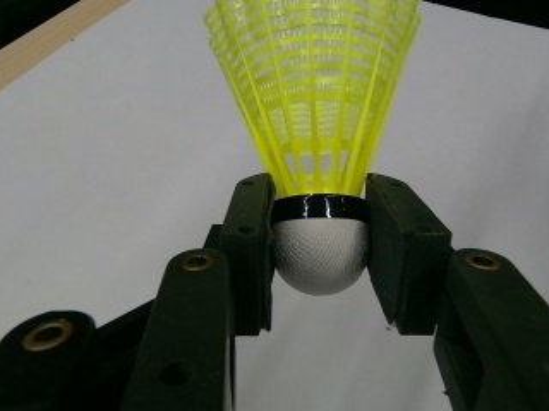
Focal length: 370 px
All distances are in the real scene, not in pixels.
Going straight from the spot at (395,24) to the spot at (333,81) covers 2.0 cm.
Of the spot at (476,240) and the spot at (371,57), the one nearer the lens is the spot at (371,57).
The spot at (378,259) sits 8.5 cm from the camera.
